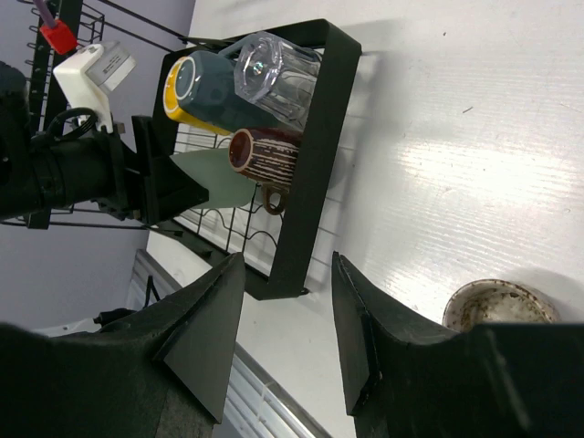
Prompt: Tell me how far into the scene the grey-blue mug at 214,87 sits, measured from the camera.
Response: 37.5 cm

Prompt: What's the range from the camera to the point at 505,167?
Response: 27.7 cm

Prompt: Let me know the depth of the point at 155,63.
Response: 72.9 cm

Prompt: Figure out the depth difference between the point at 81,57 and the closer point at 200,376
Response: 19.9 cm

